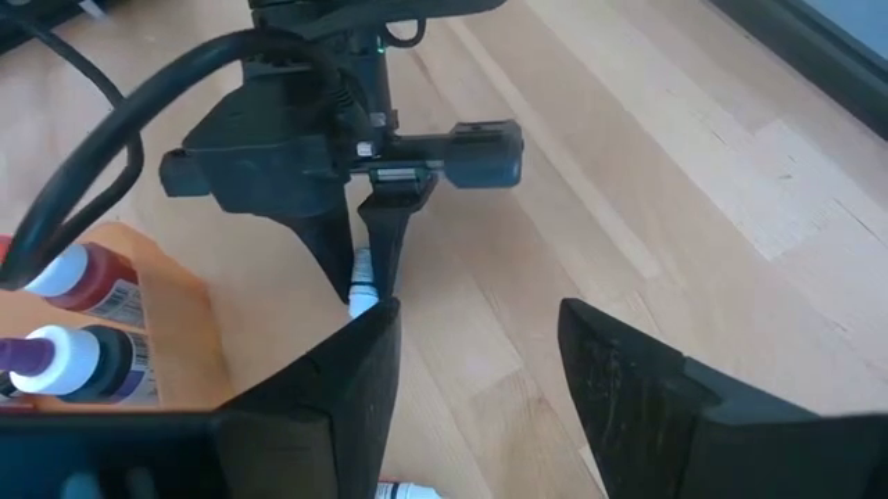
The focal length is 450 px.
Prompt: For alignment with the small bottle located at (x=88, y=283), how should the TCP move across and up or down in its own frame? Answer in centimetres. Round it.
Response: Left: 18 cm, down: 4 cm.

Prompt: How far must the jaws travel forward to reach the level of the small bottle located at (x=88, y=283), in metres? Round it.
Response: 0.10 m.

